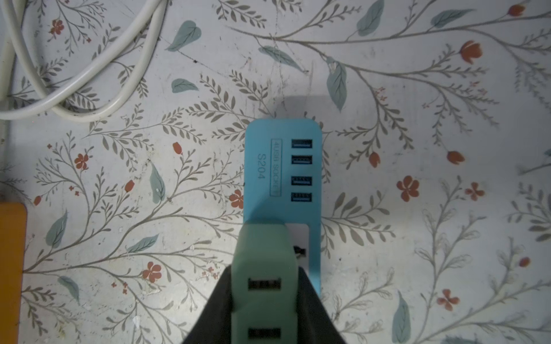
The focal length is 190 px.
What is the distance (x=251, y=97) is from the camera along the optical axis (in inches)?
6.21

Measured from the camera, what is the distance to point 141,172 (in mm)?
163

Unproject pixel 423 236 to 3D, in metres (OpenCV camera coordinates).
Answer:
(0.117, 0.047, 0.143)

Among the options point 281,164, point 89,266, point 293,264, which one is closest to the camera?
point 293,264

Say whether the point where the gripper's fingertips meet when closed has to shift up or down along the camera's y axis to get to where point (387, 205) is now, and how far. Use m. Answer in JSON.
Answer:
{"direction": "up", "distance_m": 0.025}

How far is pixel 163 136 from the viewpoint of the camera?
0.163m

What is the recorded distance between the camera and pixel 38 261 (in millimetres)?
167

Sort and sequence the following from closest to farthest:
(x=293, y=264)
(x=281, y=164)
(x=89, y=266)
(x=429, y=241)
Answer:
(x=293, y=264) → (x=281, y=164) → (x=429, y=241) → (x=89, y=266)

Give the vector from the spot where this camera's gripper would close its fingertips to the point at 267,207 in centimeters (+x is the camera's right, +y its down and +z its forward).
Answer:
(0.0, -2.8, 2.6)

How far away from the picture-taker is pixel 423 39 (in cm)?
14.8

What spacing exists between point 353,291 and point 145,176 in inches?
7.33

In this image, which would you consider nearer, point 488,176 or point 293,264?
point 293,264

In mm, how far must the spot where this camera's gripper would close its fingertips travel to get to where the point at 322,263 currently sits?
71

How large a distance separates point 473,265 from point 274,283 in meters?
0.162

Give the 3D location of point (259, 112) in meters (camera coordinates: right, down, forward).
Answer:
(-0.006, -0.043, 0.157)

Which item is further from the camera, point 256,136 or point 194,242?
point 194,242

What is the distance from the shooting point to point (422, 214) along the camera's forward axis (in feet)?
0.473

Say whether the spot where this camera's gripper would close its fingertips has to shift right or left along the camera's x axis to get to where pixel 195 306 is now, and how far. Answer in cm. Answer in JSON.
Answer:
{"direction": "left", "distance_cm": 5.8}

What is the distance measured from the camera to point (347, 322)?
146mm

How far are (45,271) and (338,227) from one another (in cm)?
25.0

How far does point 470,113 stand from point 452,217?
0.073 m

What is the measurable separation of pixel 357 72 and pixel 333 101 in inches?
1.11

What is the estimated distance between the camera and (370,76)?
151 millimetres

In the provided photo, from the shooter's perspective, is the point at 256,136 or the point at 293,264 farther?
the point at 256,136

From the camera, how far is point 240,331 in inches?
3.01

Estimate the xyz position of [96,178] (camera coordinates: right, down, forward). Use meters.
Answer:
(-0.146, 0.008, 0.166)

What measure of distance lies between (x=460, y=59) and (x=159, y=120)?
24.1 cm
